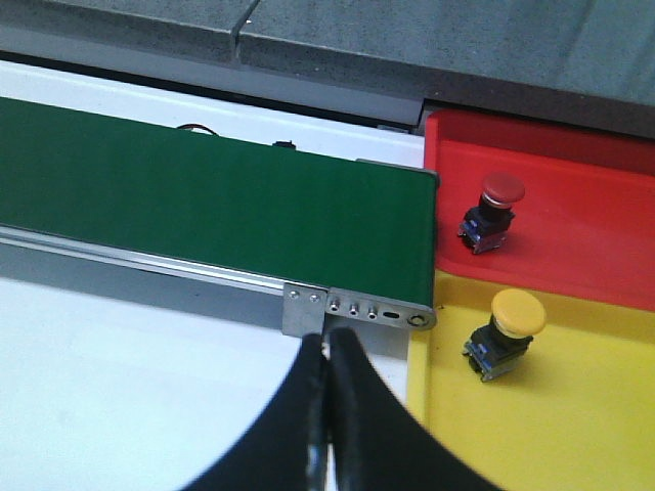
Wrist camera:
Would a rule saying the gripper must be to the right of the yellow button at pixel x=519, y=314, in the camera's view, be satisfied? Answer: No.
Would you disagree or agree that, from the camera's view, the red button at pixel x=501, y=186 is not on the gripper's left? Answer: Agree.
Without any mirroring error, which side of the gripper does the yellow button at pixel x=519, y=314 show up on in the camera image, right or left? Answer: Right.
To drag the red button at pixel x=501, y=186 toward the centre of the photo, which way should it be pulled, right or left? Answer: Left.
